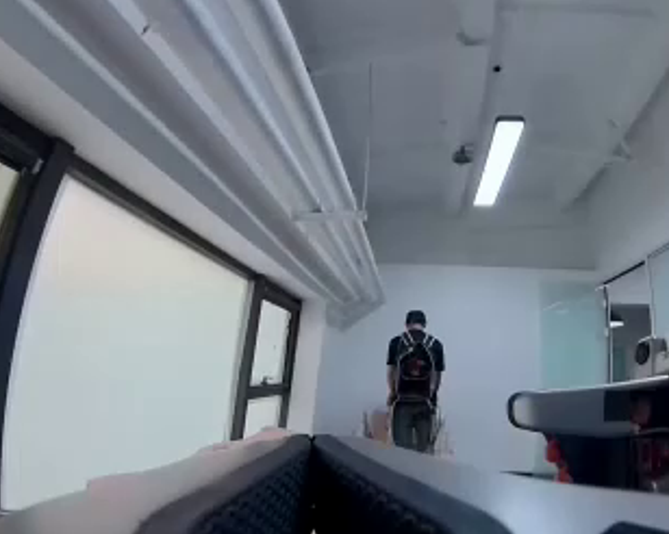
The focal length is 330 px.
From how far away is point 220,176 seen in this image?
143.9 centimetres

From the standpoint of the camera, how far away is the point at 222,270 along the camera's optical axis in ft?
6.747

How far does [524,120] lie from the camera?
1991 mm

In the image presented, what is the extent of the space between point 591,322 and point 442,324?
73.78 inches

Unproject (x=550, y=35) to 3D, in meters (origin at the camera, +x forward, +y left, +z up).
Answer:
(1.868, -1.566, 1.656)

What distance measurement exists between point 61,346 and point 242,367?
1.314 m

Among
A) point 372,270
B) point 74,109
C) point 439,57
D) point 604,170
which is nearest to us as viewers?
point 74,109

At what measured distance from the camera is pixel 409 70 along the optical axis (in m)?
2.256

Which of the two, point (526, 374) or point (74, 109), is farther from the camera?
point (526, 374)

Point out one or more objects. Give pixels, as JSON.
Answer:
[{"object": "person", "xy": [413, 374]}]

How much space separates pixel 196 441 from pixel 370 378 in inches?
88.56

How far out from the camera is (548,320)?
3.514 metres

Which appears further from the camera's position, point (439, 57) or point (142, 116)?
point (439, 57)

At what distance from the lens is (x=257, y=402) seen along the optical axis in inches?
96.06

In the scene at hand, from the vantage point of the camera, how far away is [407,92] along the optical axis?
2466 mm

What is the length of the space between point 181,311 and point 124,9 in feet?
4.645

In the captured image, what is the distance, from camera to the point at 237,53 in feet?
2.807

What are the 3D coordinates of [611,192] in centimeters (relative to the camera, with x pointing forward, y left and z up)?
(323.0, -326.0, 89.1)
